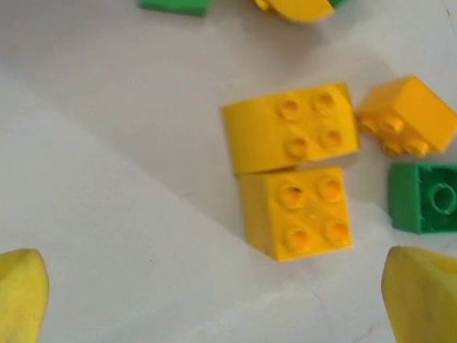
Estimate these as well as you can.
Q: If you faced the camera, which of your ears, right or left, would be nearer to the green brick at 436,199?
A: Left
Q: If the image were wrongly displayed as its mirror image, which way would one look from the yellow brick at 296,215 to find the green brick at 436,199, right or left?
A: Left
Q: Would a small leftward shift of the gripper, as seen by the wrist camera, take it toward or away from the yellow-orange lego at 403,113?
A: Away from
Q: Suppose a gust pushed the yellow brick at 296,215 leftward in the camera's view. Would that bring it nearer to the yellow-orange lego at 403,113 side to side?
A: No
